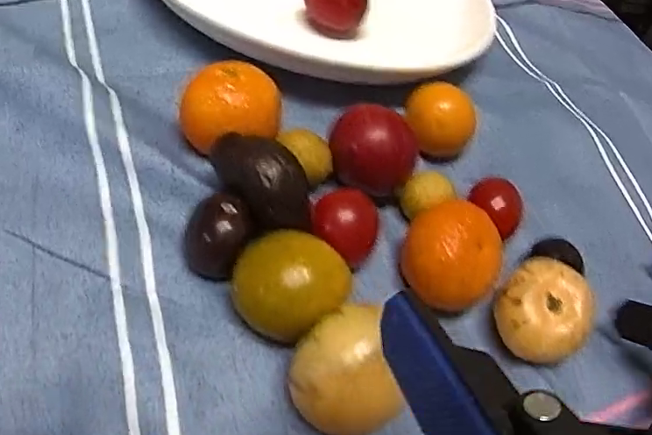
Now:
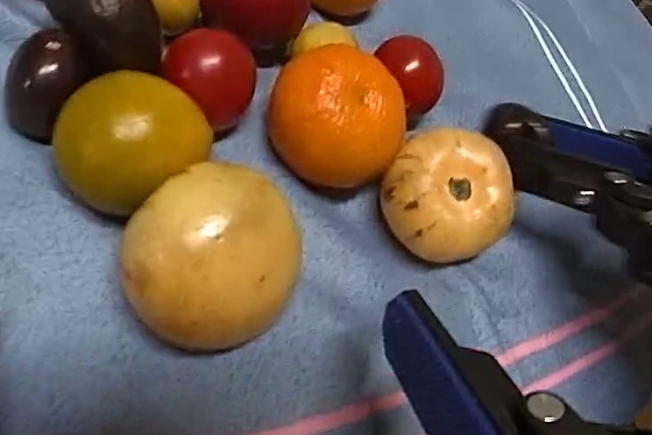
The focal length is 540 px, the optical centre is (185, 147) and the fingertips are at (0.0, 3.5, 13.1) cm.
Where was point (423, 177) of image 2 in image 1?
[515, 300]
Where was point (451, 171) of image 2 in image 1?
[545, 294]
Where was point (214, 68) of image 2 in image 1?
[350, 221]
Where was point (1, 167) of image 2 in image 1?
[185, 304]
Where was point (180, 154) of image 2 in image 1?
[334, 298]
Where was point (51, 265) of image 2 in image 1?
[231, 379]
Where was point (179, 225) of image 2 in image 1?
[337, 353]
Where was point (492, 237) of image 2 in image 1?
[577, 340]
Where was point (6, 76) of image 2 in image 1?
[185, 229]
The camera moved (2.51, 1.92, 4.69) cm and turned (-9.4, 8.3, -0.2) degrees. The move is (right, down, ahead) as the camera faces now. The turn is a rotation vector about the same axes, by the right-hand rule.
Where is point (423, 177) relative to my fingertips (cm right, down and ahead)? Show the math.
Match in image 1: (515, 300)
Lens distortion: too large to triangulate
Depth by eye ≈ 15.1 cm
Right of the camera ≈ 7.2 cm
Down from the camera ≈ 0.9 cm
From the fingertips = (right, down, depth) - fingertips = (7.2, 0.9, 15.1) - (0.0, 3.5, 13.1) = (7.2, -2.6, 2.0) cm
Between the fingers? no
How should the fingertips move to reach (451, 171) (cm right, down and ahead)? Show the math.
Match in image 1: (545, 294)
Lens distortion: too large to triangulate
Depth by eye ≈ 15.0 cm
Right of the camera ≈ 8.1 cm
Down from the camera ≈ 0.7 cm
From the fingertips = (right, down, depth) - fingertips = (8.1, 0.7, 15.0) - (0.0, 3.5, 13.1) = (8.1, -2.8, 1.9) cm
Between the fingers? no
